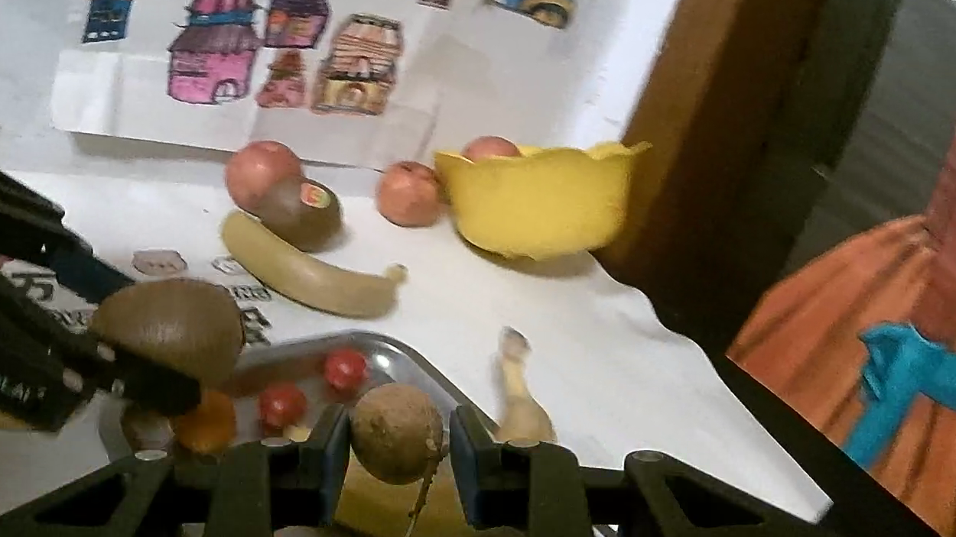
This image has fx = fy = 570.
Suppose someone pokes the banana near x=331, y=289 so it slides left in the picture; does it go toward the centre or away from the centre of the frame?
Away from the centre.
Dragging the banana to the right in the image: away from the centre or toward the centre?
Toward the centre.
